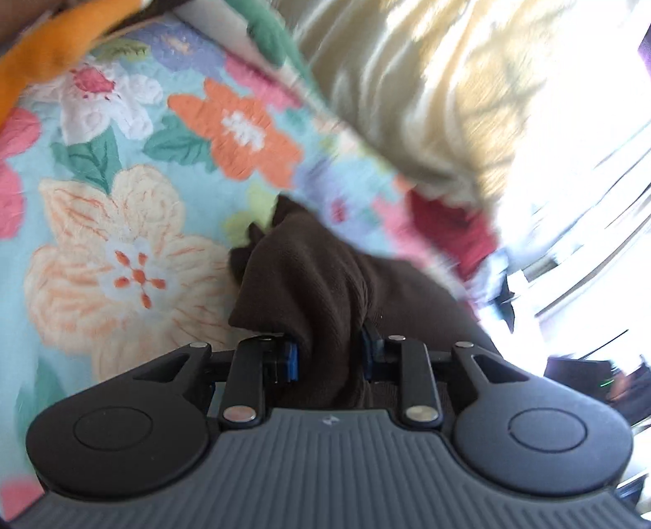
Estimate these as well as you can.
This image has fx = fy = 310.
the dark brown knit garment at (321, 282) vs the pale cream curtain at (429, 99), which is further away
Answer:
the pale cream curtain
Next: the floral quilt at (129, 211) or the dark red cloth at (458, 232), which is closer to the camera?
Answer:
the floral quilt
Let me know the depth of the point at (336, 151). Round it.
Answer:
20 inches
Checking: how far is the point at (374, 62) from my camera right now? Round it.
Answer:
26 inches
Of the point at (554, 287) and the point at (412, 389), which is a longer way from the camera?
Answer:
the point at (554, 287)
